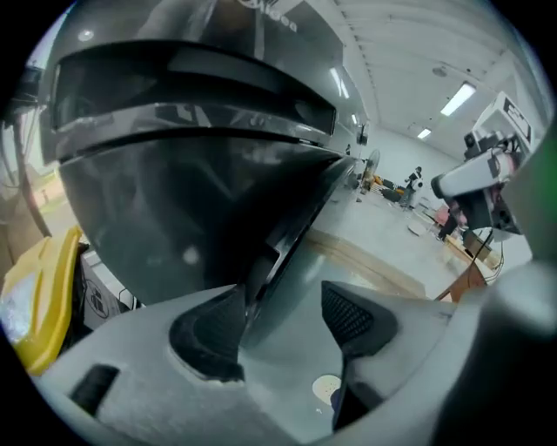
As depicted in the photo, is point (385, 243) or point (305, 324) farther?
point (385, 243)

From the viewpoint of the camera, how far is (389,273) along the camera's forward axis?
3.489ft

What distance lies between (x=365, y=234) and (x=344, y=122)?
6.945 feet

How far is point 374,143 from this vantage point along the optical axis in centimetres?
399.9

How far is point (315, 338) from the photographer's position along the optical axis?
48.8cm

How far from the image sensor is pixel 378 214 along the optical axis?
266.8 centimetres

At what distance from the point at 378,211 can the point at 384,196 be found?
75.49 inches

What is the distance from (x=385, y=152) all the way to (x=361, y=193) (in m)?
2.117

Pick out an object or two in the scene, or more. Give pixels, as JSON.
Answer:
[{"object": "dark glass door", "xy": [200, 201]}]

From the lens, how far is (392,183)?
13.312 feet

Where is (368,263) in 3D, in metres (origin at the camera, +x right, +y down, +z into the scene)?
(0.874, 0.429, 1.149)

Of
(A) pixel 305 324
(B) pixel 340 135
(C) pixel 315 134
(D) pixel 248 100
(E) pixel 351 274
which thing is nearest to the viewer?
(D) pixel 248 100

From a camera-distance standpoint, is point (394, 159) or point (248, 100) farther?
point (394, 159)

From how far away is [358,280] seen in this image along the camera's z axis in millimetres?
866

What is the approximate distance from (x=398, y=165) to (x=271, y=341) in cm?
613.9

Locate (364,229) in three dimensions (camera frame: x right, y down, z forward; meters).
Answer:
(1.387, 0.144, 1.998)

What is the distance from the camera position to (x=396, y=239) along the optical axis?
1.895 m

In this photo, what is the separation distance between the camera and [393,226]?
2.330 m
